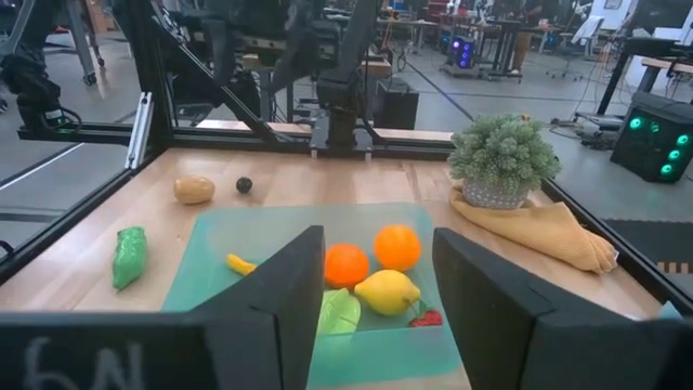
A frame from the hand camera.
**Question:** Give the vector from the gripper fingertips to the lemon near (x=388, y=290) in centimetres, in the camera frame with x right, y down, z forward.
**Answer:** (3.0, 7.6, 22.6)

